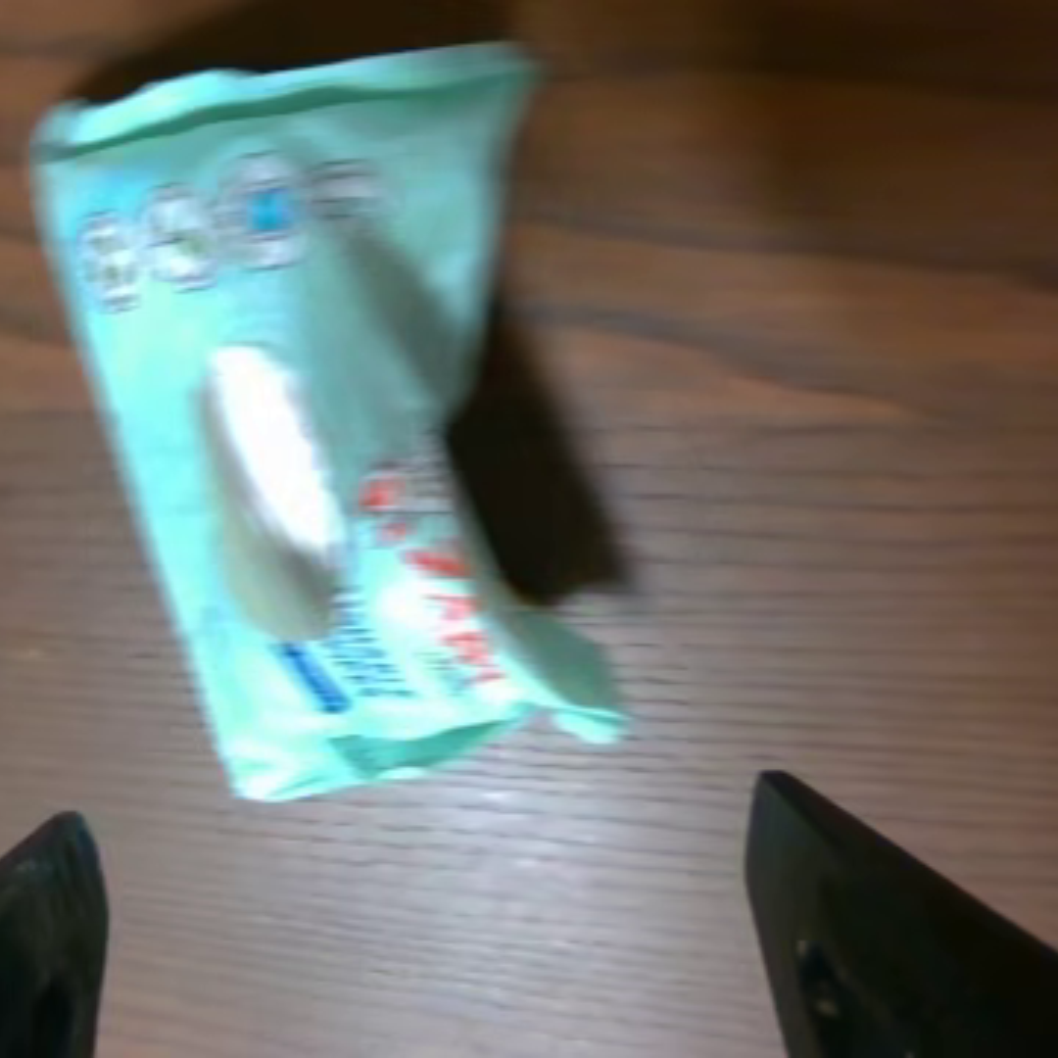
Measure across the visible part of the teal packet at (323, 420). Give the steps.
Actual size ≈ 11.0 cm
Endpoints: (276, 75), (372, 779)
Size in the image = √((372 − 276)² + (779 − 75)²) = 711 px
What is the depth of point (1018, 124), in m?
0.14
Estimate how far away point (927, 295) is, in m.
0.14
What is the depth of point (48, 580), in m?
0.19
